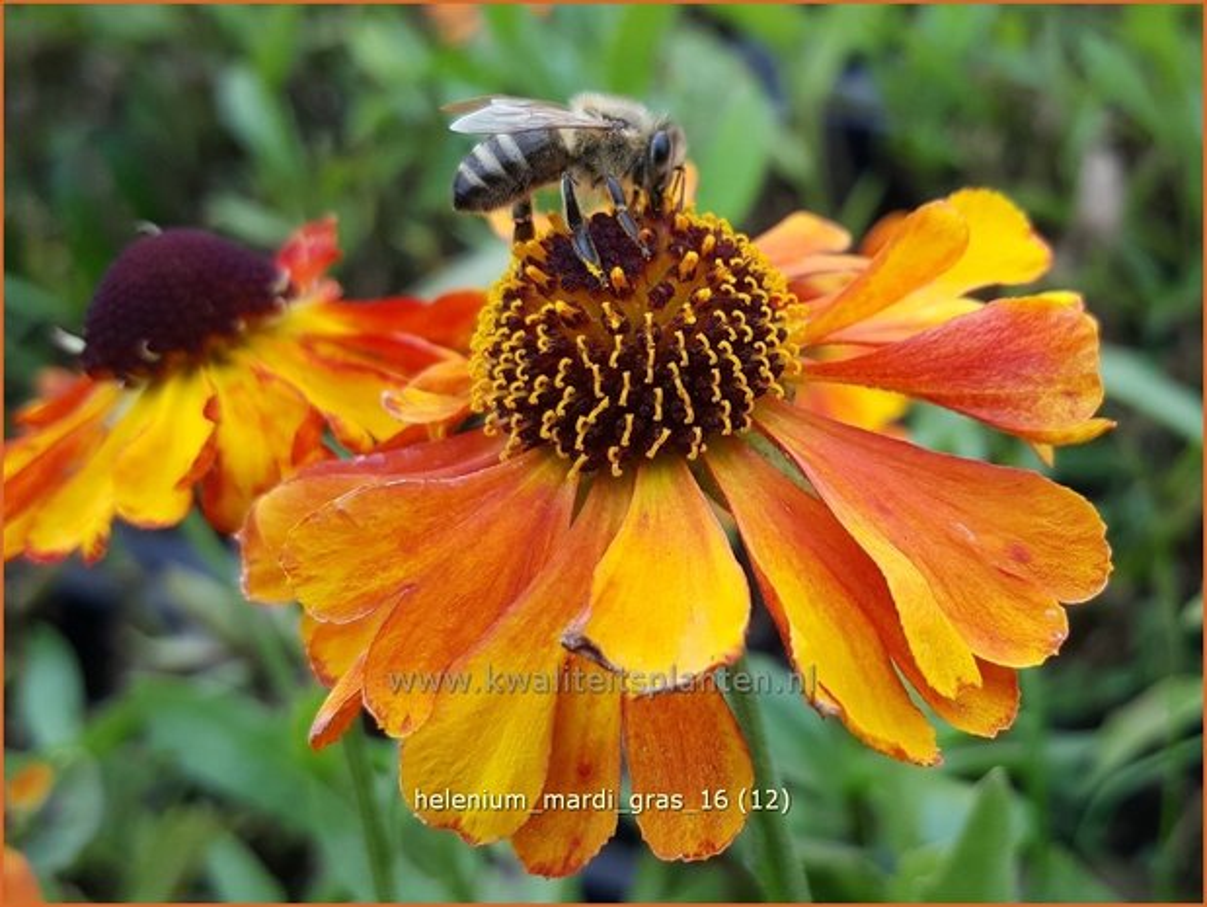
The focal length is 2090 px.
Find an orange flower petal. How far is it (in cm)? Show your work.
Location: (507, 691)
Edge pixels: (441, 824), (609, 484)
Size in the image = sqrt((609 - 441)^2 + (824 - 484)^2) = 379 px
True size ≈ 2.0 cm
Distance = focal length * true size / size in the image = 2090 * 2.0 / 379 = 11.0 cm
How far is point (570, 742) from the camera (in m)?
0.113
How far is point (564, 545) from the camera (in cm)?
11.7
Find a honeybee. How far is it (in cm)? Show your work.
Location: (564, 157)
Edge pixels: (465, 158), (683, 158)
Size in the image = 683 - 465 = 218 px
True size ≈ 1.3 cm
Distance = focal length * true size / size in the image = 2090 * 1.3 / 218 = 12.5 cm
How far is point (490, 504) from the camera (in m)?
0.120
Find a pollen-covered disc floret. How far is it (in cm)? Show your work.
Location: (632, 342)
Edge pixels: (476, 377), (800, 307)
Size in the image = sqrt((800 - 476)^2 + (377 - 307)^2) = 331 px
True size ≈ 1.9 cm
Distance = focal length * true size / size in the image = 2090 * 1.9 / 331 = 12.0 cm
